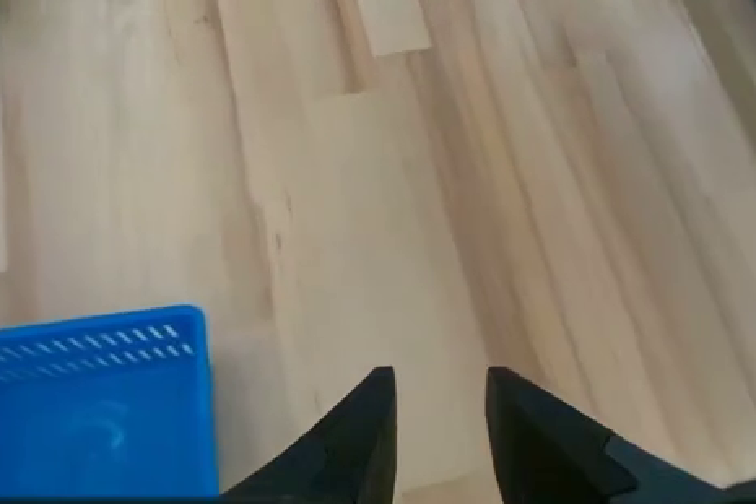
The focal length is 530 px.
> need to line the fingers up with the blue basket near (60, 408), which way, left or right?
left
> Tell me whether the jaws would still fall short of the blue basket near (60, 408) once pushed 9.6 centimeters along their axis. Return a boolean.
true
